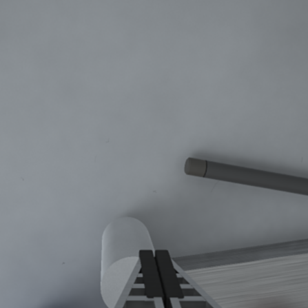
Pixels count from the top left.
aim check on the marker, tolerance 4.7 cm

No

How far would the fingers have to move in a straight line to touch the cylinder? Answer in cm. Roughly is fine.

Around 7 cm

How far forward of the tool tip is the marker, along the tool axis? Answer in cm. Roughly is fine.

Around 11 cm

